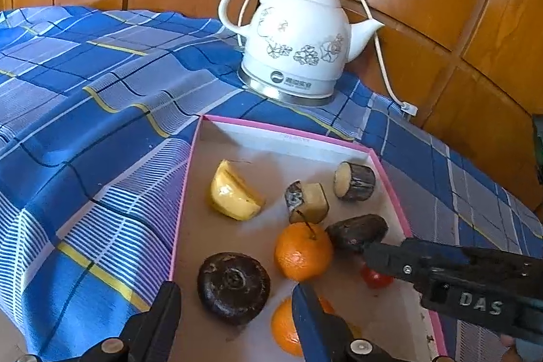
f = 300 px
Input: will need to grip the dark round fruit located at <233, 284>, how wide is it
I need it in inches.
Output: 1.8 inches
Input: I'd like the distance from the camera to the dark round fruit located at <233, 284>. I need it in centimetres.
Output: 17.2 centimetres
